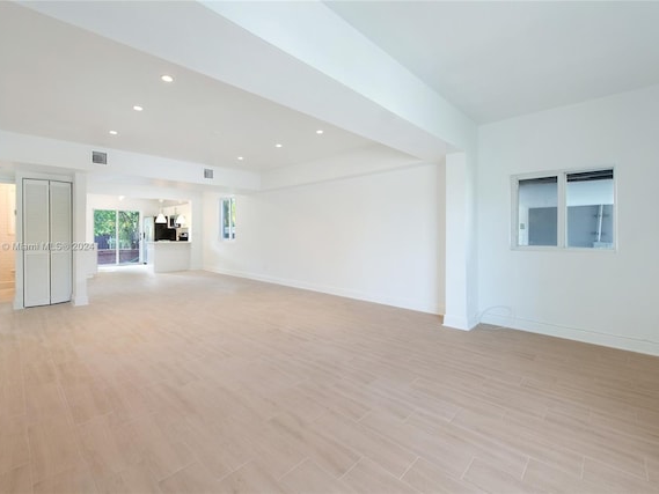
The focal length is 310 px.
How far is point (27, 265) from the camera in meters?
5.12

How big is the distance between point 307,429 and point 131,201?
1305 centimetres

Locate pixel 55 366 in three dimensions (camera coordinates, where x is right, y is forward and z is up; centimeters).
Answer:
(-261, 284, -113)

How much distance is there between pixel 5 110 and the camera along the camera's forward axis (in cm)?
365

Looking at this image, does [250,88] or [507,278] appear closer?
[250,88]

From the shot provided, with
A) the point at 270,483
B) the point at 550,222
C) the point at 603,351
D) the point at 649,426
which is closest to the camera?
the point at 270,483

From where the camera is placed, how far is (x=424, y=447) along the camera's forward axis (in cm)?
191

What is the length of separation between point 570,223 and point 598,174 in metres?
0.64

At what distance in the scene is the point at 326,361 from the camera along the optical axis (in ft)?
10.3

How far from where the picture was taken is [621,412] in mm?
2372

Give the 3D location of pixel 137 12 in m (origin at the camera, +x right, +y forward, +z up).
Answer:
(-0.99, 1.56, 1.21)

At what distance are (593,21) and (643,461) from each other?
9.77ft

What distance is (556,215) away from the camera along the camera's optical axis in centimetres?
422

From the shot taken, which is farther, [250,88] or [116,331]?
[116,331]

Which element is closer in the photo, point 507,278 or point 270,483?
point 270,483

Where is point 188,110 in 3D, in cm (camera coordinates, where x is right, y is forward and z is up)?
(-177, 382, 171)

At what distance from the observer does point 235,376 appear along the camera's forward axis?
2.75 meters

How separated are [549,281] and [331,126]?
3.55 m

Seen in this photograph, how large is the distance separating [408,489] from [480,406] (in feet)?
3.56

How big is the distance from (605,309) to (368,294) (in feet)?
11.0

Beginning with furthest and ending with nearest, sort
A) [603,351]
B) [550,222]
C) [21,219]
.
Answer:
[21,219] → [550,222] → [603,351]

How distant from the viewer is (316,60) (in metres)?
2.14

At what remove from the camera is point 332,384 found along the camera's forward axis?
8.72ft
